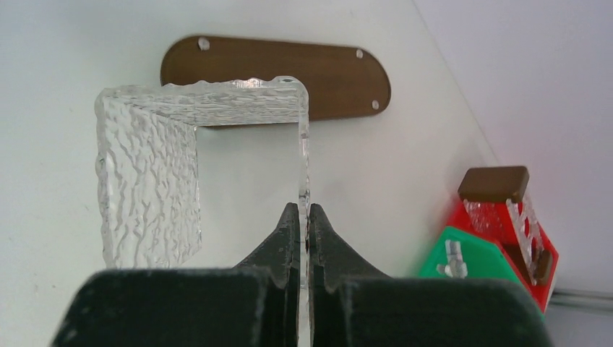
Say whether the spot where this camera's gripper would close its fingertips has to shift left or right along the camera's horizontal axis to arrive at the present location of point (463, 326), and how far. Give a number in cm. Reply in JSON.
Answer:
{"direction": "right", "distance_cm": 1.7}

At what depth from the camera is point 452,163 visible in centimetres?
54.1

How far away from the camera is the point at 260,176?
0.350m

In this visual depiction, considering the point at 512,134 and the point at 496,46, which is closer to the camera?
the point at 496,46

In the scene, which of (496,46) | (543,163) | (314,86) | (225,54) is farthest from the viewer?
(543,163)

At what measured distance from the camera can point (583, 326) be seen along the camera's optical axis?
0.588 m

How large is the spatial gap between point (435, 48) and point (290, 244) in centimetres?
61.5

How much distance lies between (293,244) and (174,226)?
11.2 centimetres

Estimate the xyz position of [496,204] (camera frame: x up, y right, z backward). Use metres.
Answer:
(-0.042, 0.258, -0.425)

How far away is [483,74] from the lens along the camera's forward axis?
56.3 cm

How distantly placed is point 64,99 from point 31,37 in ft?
0.192

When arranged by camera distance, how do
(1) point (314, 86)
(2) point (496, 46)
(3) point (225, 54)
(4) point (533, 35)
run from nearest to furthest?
1. (3) point (225, 54)
2. (1) point (314, 86)
3. (4) point (533, 35)
4. (2) point (496, 46)

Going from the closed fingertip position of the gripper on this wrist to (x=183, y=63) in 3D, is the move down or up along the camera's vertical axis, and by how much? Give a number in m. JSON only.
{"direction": "up", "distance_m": 0.124}

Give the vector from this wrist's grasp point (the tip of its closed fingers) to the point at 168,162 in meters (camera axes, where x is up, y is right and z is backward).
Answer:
(0.023, -0.076, -0.022)

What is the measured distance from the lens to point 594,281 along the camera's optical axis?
1.982ft

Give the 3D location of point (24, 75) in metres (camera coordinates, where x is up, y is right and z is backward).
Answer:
(0.082, -0.239, -0.259)

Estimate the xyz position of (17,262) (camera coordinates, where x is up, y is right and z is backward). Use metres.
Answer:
(-0.067, -0.220, -0.233)

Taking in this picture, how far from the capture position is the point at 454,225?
1.498 ft

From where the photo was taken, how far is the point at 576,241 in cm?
59.1

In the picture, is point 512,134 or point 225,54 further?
point 512,134

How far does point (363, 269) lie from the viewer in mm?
77

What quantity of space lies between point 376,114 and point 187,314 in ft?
1.391

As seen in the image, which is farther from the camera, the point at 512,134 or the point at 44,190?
the point at 512,134

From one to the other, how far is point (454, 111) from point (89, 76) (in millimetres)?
557

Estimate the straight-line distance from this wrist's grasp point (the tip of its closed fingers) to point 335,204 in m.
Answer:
0.247

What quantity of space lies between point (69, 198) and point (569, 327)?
0.833 meters

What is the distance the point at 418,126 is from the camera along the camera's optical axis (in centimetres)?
51.3
